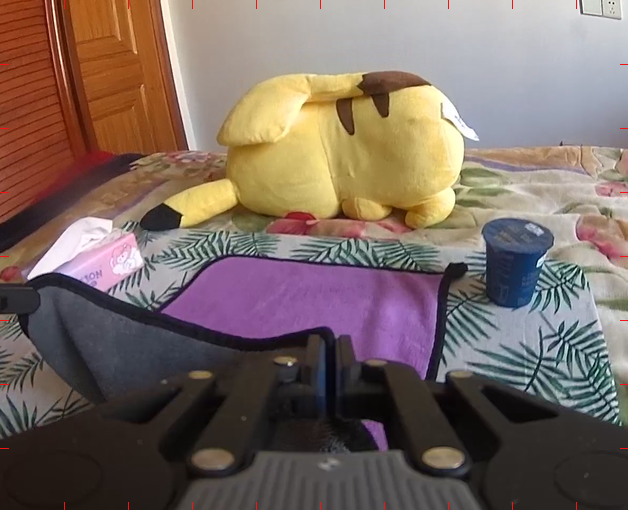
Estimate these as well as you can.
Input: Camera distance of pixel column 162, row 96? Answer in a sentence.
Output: The depth of pixel column 162, row 96 is 170.3cm.
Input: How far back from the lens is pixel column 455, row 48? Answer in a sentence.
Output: From the viewpoint of this photo, pixel column 455, row 48 is 125.0cm away.
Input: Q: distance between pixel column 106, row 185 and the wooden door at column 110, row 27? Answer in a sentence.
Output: Between pixel column 106, row 185 and the wooden door at column 110, row 27, the distance is 107.0cm.
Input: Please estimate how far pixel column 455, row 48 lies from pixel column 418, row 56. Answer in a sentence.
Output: The actual distance between pixel column 455, row 48 and pixel column 418, row 56 is close to 14.9cm.
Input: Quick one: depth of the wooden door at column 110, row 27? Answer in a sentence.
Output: The wooden door at column 110, row 27 sits 134.1cm from the camera.
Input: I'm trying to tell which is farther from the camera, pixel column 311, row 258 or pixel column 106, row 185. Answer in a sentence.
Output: Of pixel column 311, row 258 and pixel column 106, row 185, the one farther from the camera is pixel column 106, row 185.
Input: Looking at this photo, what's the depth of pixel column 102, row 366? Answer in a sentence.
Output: The distance from the camera to pixel column 102, row 366 is 19.2cm.
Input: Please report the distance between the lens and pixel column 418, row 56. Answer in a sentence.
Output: In this image, the depth of pixel column 418, row 56 is roughly 132.5cm.
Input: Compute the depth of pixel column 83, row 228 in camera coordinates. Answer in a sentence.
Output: The distance from the camera to pixel column 83, row 228 is 43.3cm.
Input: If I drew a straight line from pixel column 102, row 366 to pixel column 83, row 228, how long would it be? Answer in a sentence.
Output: The vector from pixel column 102, row 366 to pixel column 83, row 228 has a length of 31.1cm.
